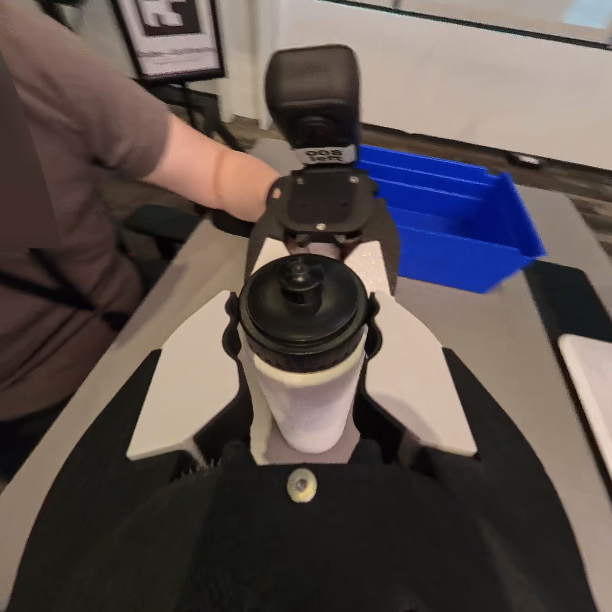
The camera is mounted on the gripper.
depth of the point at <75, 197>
318 millimetres

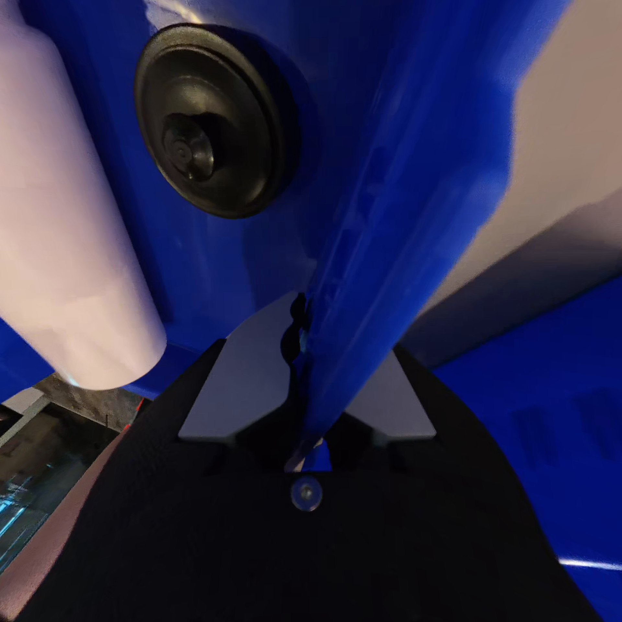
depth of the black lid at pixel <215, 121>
95 millimetres

